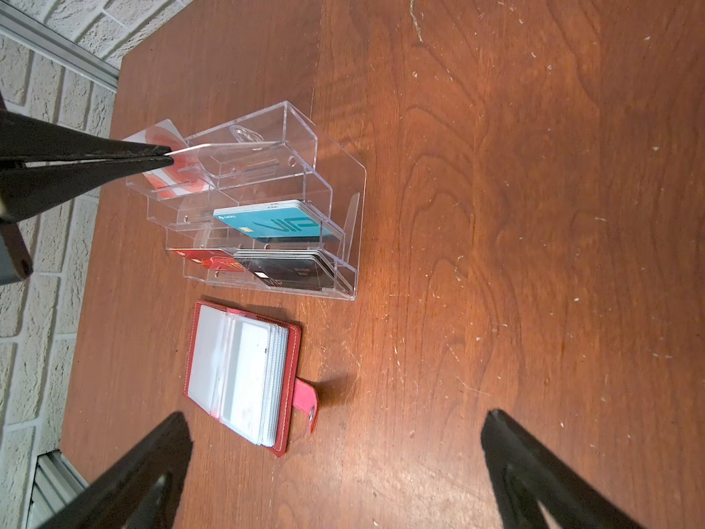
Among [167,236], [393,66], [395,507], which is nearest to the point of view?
[395,507]

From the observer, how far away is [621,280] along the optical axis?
0.164 meters

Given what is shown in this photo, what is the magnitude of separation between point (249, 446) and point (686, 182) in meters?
0.354

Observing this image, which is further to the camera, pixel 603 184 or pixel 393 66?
pixel 393 66

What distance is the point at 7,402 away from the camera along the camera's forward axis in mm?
505

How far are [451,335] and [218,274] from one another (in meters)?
0.255

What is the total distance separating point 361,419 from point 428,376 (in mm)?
62

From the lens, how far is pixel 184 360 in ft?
1.141

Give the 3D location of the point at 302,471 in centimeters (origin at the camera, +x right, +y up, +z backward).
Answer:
(-4.2, -16.1, -24.8)

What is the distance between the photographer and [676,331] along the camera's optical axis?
0.153 metres

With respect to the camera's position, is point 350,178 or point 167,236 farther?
point 167,236

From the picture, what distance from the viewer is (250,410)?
26.0 centimetres

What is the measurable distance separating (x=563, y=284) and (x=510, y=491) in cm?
12.7

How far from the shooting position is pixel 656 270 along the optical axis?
15.8cm

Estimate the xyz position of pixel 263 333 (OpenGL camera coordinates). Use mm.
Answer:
(-81, -58, -263)

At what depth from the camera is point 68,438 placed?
1.615 feet

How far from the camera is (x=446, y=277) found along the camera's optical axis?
20.8 centimetres
